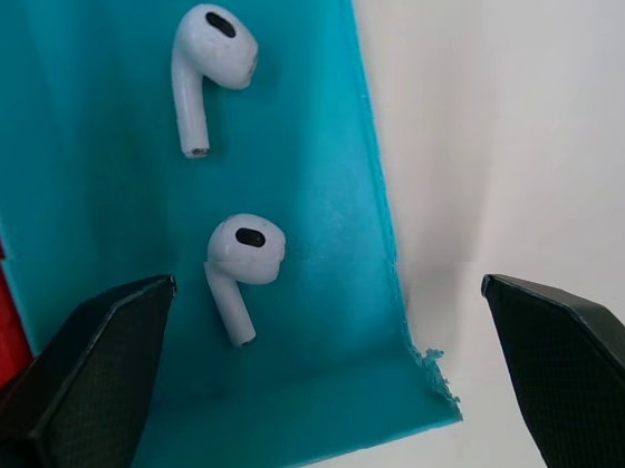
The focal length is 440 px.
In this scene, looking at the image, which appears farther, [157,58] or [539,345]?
[157,58]

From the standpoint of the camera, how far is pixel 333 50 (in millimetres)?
118

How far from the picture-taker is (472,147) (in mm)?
129

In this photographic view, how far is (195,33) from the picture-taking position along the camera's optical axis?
0.315 feet

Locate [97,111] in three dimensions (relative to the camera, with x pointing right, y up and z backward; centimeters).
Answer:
(-5.0, 2.9, -10.2)

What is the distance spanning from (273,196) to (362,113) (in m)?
0.03

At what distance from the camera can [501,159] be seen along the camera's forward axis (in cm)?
13.0

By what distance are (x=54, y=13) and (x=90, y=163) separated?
36 mm

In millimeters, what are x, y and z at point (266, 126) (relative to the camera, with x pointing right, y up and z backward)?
(-12, 28, -115)

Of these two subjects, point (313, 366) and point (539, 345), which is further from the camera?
point (313, 366)

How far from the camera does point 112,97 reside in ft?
0.34

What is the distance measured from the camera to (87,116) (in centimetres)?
10.1

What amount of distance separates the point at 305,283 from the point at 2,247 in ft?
0.23

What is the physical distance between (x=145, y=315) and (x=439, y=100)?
9.7 centimetres

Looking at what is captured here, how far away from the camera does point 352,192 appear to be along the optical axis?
120 millimetres

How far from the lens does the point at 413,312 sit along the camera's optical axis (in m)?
0.13

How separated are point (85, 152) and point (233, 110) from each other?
0.120 ft

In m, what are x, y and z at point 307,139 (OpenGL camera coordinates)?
(-0.001, 0.025, -0.117)

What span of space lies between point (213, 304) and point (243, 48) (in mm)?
63

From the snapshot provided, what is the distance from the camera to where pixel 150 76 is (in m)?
0.11
